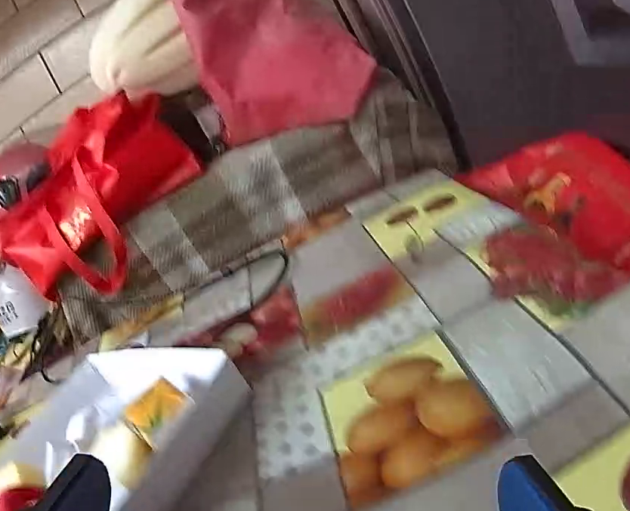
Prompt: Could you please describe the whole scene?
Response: A surface covered with a fruit-patterned print fills much of the view, with an open white box holding small items on it. Behind it are a checked fabric, a bright red bag with handles, a pinkish-red piece of fabric and a cream-coloured bundle. A tiled wall and a dark panel are in the background, and the picture is slightly blurry.

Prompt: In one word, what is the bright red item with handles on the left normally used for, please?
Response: Carrying

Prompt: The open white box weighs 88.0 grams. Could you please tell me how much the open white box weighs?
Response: The open white box weighs 88.0 grams.

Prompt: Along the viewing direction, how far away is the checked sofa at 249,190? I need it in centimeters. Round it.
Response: About 72 cm

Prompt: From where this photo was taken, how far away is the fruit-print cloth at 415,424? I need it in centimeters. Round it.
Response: About 25 cm

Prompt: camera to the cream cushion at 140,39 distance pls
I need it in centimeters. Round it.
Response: About 70 cm

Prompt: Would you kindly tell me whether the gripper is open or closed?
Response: The gripper is open.

